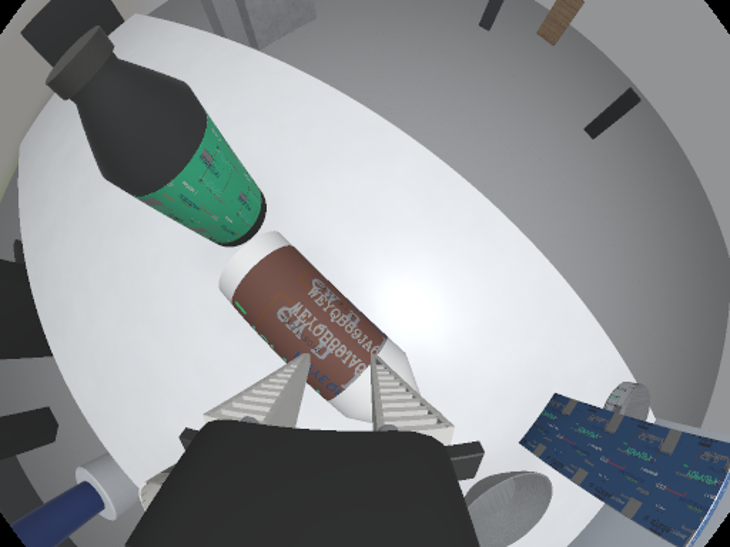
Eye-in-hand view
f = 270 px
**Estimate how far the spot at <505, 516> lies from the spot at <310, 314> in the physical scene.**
290 millimeters.

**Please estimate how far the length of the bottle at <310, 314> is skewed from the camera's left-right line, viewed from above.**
43°.

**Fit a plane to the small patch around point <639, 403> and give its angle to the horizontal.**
0°.

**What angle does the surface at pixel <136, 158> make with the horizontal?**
64°.

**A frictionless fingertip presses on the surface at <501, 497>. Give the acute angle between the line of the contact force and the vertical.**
1°.

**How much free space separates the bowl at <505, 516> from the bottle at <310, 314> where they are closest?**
81 millimeters.

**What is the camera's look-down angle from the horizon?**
81°.

